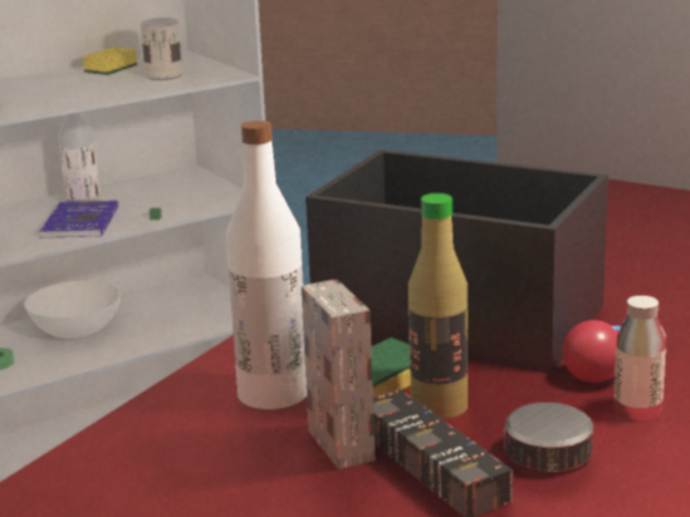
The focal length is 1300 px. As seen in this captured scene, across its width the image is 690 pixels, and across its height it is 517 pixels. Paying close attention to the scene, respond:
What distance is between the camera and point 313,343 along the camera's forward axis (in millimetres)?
1266

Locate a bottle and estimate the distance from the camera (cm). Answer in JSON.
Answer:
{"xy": [265, 282], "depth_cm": 132.8}

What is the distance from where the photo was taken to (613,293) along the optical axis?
163.1 cm

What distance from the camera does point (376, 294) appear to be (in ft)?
4.921

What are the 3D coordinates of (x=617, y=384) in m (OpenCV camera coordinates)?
(0.280, 0.130, 1.328)

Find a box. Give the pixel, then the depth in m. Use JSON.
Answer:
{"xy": [440, 456], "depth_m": 1.205}

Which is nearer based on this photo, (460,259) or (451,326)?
(451,326)

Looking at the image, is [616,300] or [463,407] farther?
[616,300]

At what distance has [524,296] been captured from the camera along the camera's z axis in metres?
1.413

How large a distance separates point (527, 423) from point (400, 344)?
235 millimetres

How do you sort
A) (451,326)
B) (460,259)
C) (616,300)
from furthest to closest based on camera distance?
(616,300)
(460,259)
(451,326)

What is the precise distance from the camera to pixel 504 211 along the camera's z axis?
5.256 feet

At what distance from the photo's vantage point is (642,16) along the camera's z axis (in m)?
1.937

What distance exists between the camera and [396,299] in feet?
4.888

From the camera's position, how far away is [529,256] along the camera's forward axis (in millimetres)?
1393

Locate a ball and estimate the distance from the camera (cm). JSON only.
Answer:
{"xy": [591, 351], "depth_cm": 137.0}

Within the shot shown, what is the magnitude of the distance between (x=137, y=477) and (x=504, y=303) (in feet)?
1.443

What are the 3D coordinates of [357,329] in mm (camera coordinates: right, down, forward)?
(12, 66, 1215)

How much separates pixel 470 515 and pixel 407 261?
37.6cm

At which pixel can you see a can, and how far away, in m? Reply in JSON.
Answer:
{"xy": [548, 437], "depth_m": 1.230}

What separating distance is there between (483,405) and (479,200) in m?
0.335
